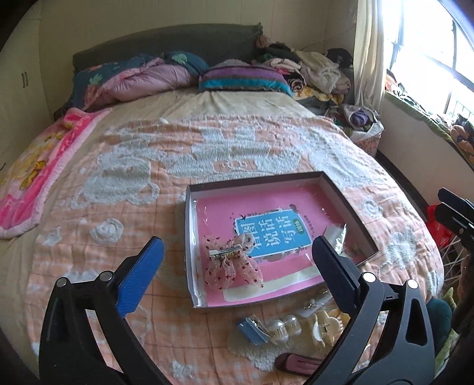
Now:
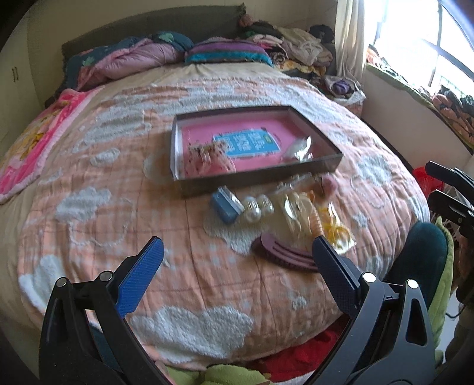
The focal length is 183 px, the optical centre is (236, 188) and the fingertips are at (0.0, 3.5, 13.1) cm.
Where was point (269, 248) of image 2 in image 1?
[292, 369]
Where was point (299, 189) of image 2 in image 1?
[329, 307]
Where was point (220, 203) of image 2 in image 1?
[246, 333]
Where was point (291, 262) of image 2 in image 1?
[310, 373]
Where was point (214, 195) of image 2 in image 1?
[240, 324]
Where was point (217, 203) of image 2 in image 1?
[243, 331]
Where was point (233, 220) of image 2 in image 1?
[259, 345]
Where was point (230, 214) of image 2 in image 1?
[257, 344]
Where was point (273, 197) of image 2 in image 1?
[302, 318]
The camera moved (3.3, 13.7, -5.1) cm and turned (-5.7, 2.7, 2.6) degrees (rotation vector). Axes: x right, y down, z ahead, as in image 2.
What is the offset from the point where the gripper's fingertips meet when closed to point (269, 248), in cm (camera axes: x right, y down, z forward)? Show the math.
Match in image 1: (292, 369)
Lens distortion: too large to triangulate
Estimated depth ≈ 21.0 cm
Right of the camera ≈ 3.9 cm
Down from the camera ≈ 7.2 cm
Offset = (right, down, depth) - fingertips = (3.9, 7.2, 21.0) - (0.0, 3.5, 13.1) = (3.9, 3.7, 7.9) cm
Between the fingers? no
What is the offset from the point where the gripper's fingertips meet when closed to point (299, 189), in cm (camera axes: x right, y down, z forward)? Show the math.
Match in image 1: (329, 307)
Lens distortion: too large to triangulate
Estimated depth ≈ 26.3 cm
Right of the camera ≈ 9.4 cm
Down from the camera ≈ 0.2 cm
Offset = (right, down, depth) - fingertips = (9.4, 0.2, 26.3) - (0.0, 3.5, 13.1) = (9.4, -3.3, 13.2) cm
Between the fingers? no
